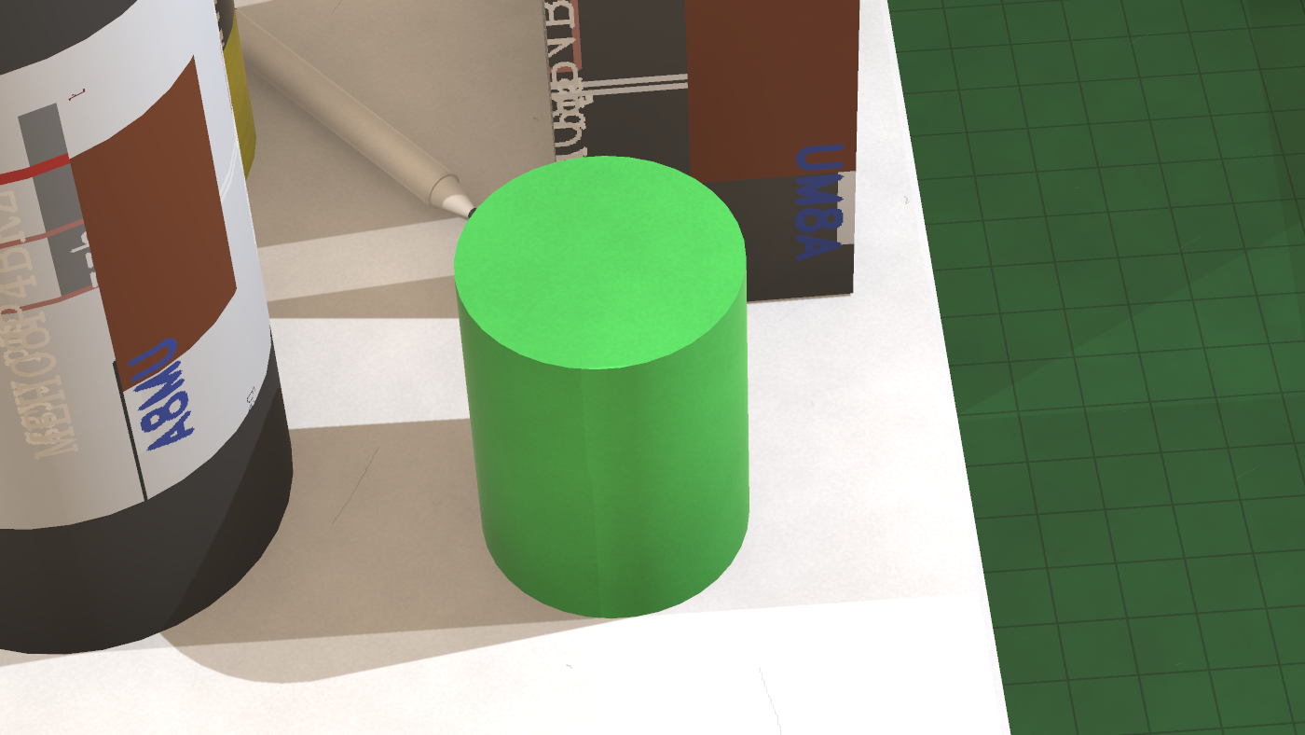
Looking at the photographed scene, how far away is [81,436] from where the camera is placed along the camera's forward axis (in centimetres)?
60.6

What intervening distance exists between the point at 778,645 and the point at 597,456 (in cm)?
6.1

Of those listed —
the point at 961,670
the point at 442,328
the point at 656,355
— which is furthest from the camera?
the point at 442,328

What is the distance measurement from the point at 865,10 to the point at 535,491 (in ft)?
0.62

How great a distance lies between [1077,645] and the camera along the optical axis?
1.59m

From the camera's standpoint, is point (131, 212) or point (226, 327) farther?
point (226, 327)

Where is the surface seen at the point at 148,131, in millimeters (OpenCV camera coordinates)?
(-87, -41, 568)

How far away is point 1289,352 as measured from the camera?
171.6 centimetres

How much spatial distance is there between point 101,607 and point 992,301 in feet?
3.75

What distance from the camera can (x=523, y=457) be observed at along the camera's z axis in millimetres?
625

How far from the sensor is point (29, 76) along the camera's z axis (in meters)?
0.54

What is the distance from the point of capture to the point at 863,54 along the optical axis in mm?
760

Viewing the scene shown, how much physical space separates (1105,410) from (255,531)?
42.49 inches

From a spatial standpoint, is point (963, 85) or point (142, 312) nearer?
point (142, 312)

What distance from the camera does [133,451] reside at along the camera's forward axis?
2.019ft

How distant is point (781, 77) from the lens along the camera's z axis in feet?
2.16

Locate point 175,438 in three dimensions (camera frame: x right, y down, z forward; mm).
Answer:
(-90, 14, 621)

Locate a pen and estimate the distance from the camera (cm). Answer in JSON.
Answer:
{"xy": [351, 120], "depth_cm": 73.9}
